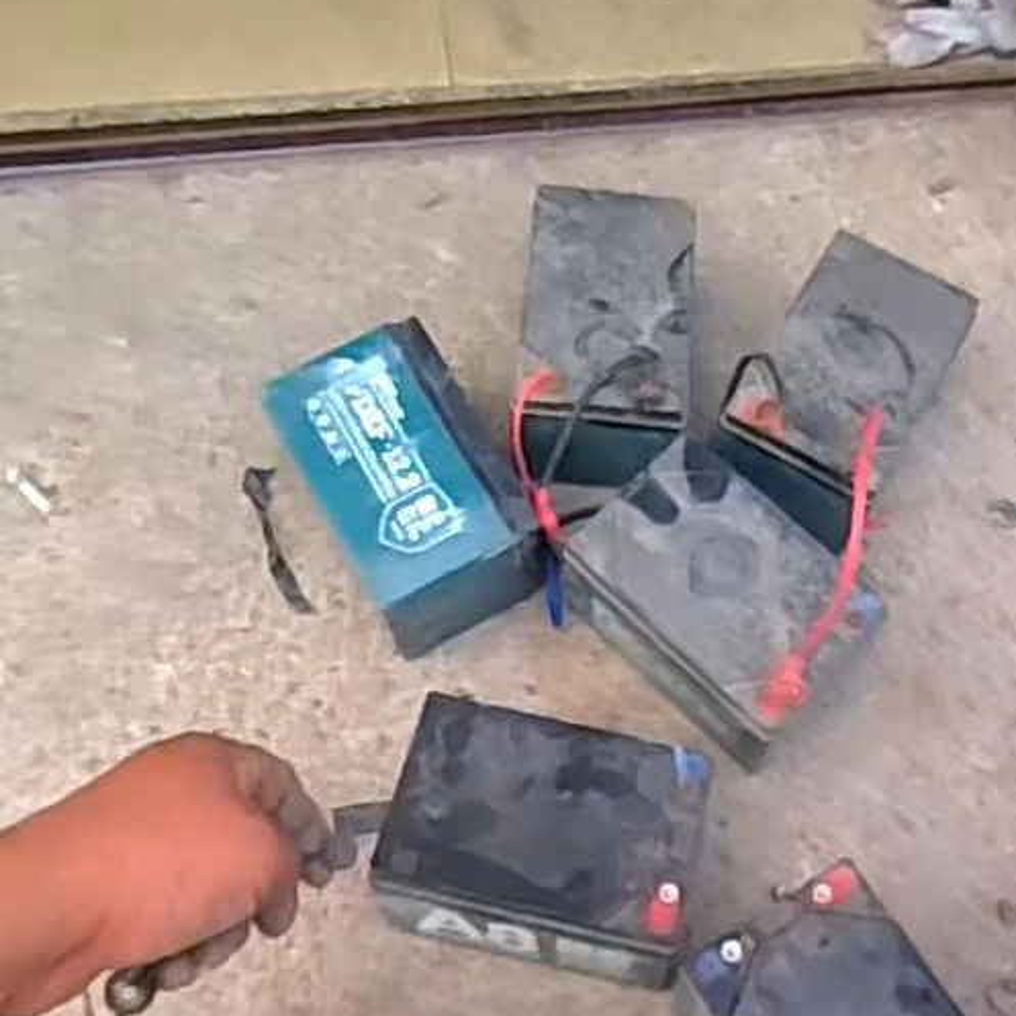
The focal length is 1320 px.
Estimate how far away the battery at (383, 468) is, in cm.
73.7
